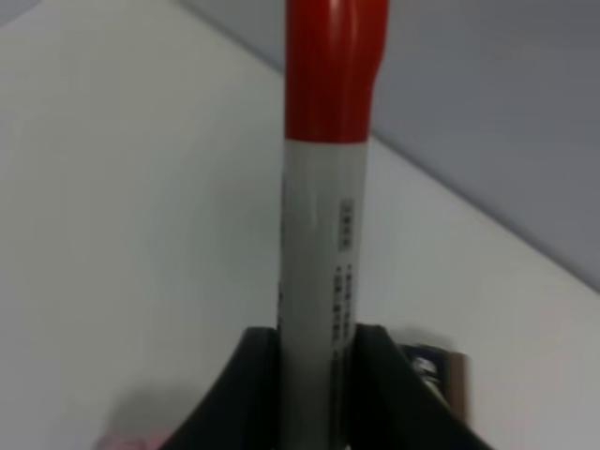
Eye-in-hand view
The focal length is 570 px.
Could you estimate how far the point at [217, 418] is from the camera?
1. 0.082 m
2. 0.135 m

1

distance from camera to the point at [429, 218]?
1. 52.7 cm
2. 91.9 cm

1

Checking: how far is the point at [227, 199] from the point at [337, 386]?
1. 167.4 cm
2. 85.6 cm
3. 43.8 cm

3

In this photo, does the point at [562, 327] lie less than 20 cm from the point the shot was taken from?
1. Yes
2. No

2

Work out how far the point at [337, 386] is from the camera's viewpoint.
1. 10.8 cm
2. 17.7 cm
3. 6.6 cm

1

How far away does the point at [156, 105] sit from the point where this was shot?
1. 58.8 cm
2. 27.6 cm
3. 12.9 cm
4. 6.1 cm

1

